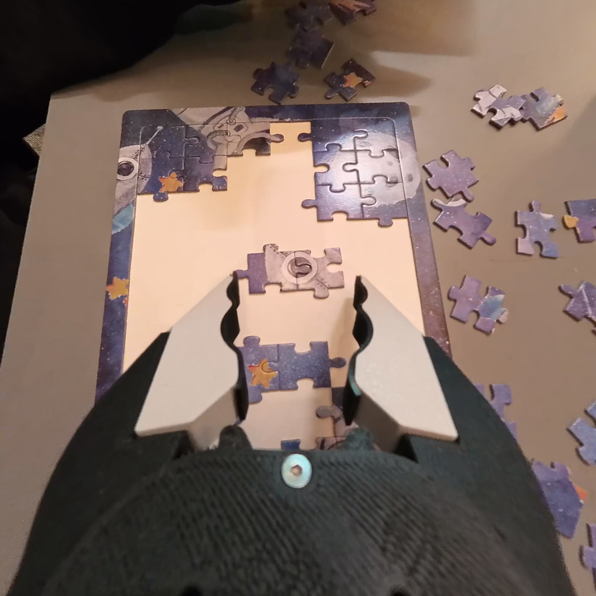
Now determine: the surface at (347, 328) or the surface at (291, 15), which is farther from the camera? surface at (291, 15)
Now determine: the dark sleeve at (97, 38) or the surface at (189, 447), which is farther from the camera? dark sleeve at (97, 38)
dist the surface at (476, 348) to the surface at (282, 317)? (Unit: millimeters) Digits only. 125
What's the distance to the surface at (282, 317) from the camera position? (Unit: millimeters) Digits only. 160
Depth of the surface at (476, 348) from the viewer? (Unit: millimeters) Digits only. 158
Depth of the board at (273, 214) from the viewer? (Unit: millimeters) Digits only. 175
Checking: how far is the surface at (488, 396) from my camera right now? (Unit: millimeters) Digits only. 153
